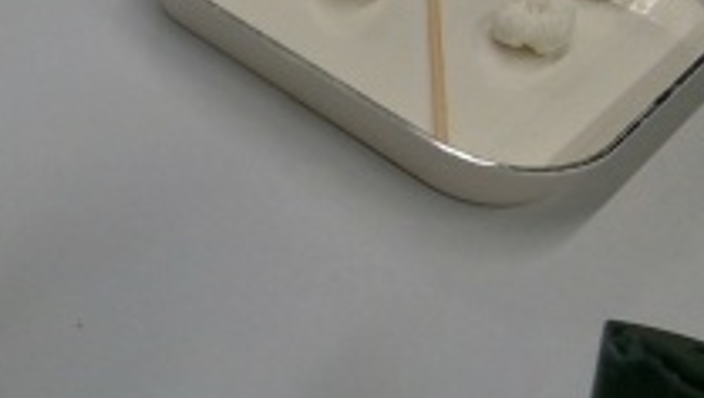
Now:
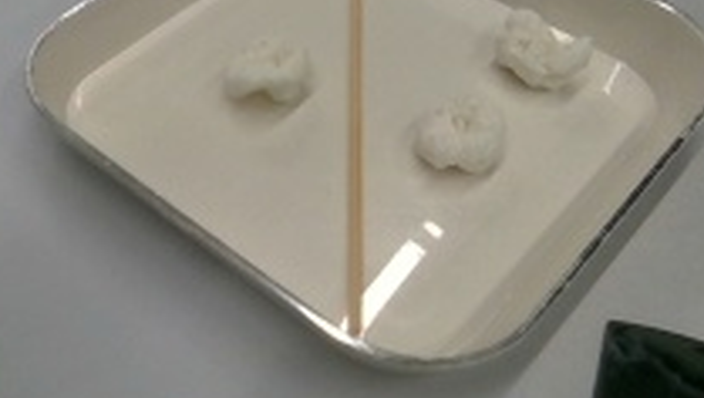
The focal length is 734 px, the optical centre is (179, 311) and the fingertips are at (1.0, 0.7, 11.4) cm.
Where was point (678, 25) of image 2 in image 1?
out of view
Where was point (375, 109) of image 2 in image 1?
[452, 2]
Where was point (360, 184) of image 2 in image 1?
[440, 59]
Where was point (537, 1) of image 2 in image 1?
out of view
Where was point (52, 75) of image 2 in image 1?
out of view
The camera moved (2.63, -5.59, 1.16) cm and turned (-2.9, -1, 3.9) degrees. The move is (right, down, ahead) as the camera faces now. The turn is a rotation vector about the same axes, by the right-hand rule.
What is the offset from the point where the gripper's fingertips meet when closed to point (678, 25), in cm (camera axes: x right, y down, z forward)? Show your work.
Same point in image 1: out of view, so can't triangulate
Depth by eye ≈ 20.4 cm
Right of the camera = (x - centre x) × depth / focal length = (678 - 179) × 20.4 / 734 = 13.9 cm
Down from the camera = (y - centre y) × depth / focal length = (25 - 311) × 20.4 / 734 = -7.9 cm
Offset = (right, down, depth) - fingertips = (13.9, -7.9, 20.4) - (1.0, 0.7, 11.4) = (12.9, -8.6, 9.0) cm
Between the fingers? no
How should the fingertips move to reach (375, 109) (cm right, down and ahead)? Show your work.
Same point in image 1: (452, 2)
Lens distortion: small
With the camera's turn undone = (452, 2) rotated by (2.9, 1, -3.9) degrees = (450, -64)
Shift in y = -64 - 109 = -173 px
Pixels from centre = -64 - 311 = -375 px
Depth = (focal length × move down - pixels from centre × move ahead) / shift = (734 × (-5.59) - (-375) × 1.16) / (-173) = (-4103.06 - (-435)) / (-173) = -3668.06 / (-173) = 21.2 cm
Right of the camera = (x - centre x) × depth / focal length = (375 - 179) × 21.2 / 734 = 5.7 cm
Down from the camera = (y - centre y) × depth / focal length = (109 - 311) × 21.2 / 734 = -5.8 cm
Offset = (right, down, depth) - fingertips = (5.7, -5.8, 21.2) - (1.0, 0.7, 11.4) = (4.7, -6.5, 9.8) cm
Between the fingers? no
